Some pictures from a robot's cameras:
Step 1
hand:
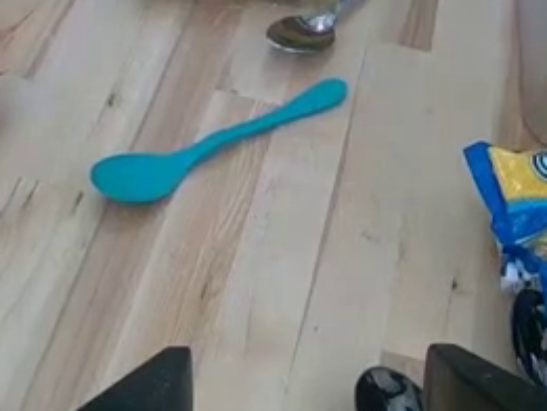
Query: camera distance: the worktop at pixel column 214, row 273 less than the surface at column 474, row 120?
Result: Yes.
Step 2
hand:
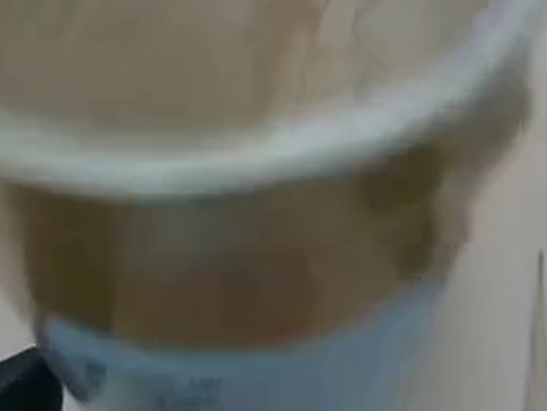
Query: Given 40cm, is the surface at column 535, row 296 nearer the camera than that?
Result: Yes.
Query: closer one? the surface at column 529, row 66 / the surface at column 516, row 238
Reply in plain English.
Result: The surface at column 516, row 238, by the look of it.
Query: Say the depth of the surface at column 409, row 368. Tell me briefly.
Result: Estimated at 15.1cm.
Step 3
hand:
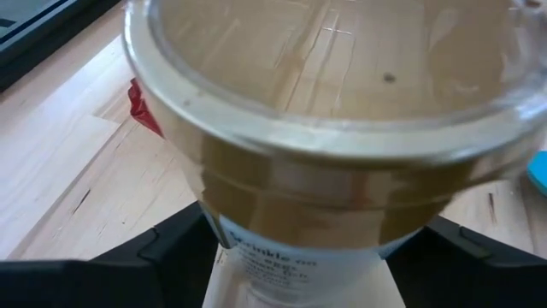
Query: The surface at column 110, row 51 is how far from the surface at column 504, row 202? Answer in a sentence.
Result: It comes to 27.5cm.
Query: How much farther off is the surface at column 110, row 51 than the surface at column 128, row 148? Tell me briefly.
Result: Around 5.3cm deeper.
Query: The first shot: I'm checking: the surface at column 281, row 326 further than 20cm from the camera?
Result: Yes.
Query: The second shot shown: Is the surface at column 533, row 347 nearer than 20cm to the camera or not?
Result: Yes.
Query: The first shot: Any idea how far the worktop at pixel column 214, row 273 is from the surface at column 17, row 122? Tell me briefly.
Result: Around 15.6cm, point to point.
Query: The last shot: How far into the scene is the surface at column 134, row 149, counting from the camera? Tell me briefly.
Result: 15.8cm from the camera.
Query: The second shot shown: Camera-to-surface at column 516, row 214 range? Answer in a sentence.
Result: That's 17.8cm.
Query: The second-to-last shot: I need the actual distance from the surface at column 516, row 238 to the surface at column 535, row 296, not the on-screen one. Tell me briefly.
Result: roughly 1.7cm
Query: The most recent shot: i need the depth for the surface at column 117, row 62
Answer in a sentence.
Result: I'd estimate 20.4cm.
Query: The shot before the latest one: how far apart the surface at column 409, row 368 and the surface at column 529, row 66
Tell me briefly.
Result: Looks like 11.1cm.
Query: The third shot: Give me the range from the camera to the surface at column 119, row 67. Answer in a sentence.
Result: It's 20.1cm away.
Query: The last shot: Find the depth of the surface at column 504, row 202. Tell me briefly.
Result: 14.1cm from the camera.
